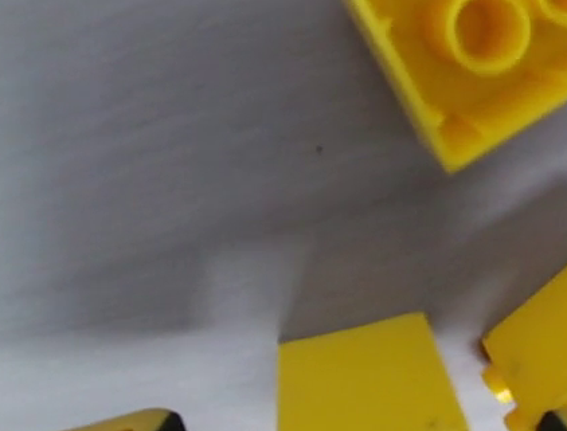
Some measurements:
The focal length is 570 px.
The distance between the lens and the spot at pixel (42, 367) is 11.7 centimetres.
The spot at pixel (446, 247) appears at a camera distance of 10.9 centimetres.
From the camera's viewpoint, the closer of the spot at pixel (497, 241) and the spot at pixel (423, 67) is the spot at pixel (423, 67).
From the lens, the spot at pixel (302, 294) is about 11.1 centimetres away.
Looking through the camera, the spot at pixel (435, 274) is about 11.1 centimetres away.
